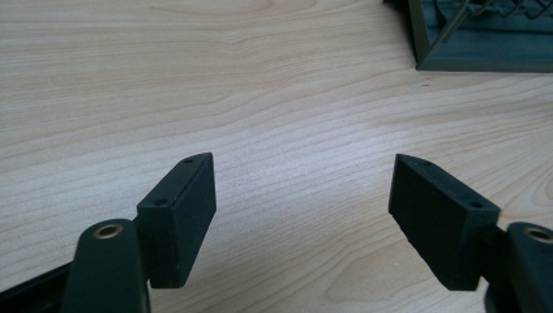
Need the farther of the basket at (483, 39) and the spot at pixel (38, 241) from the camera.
The basket at (483, 39).
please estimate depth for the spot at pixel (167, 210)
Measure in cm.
6.7cm.
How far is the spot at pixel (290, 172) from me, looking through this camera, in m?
0.167m.
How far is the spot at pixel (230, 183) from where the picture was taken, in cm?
15.7cm.
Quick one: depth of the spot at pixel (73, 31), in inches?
7.4in.
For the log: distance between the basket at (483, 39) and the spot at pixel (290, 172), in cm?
21.1cm.
